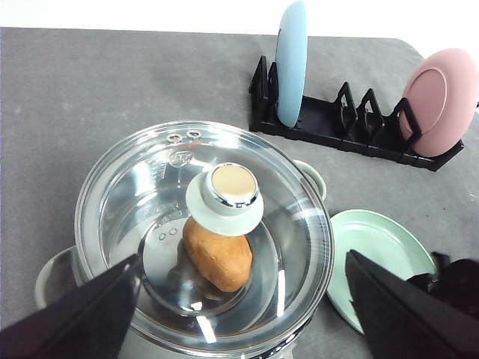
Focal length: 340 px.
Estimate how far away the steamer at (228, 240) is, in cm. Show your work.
Actual size ≈ 24.1 cm
Edges: (75, 240), (332, 240)
Size in the image = 332 - 75 = 257 px
Distance = focal length * actual size / size in the image = 340 * 24.1 / 257 = 31.9 cm
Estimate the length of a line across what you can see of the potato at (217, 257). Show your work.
Actual size ≈ 7.8 cm
Edges: (184, 247), (250, 268)
Size in the image = sqrt((250 - 184)^2 + (268 - 247)^2) = 69 px
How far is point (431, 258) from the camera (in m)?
0.546
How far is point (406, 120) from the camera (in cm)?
69.8
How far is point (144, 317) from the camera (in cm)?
27.0
